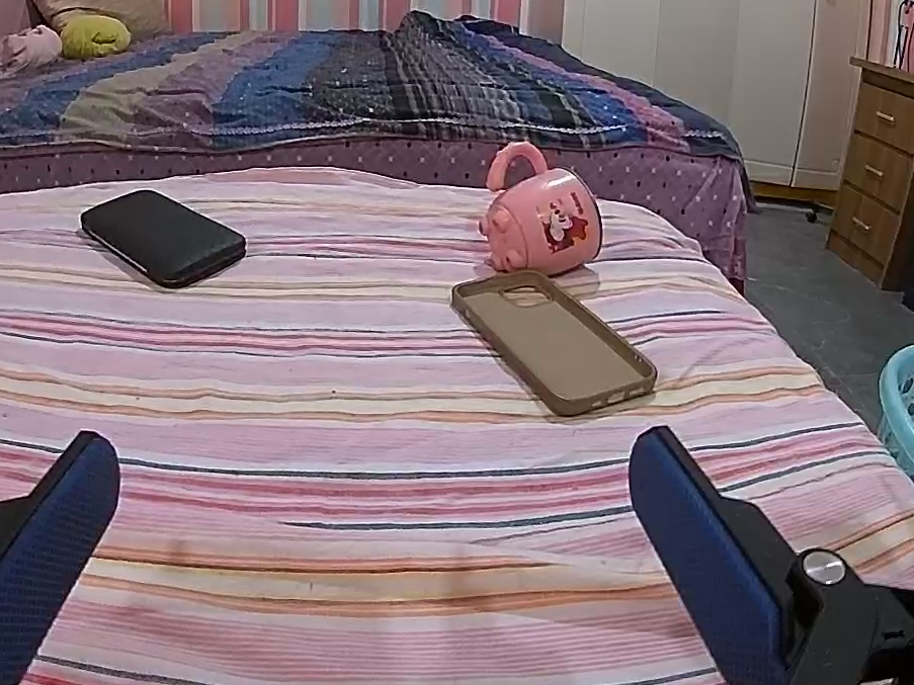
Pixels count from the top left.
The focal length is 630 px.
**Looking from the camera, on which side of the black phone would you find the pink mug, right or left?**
right

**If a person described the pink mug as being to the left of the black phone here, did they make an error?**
yes

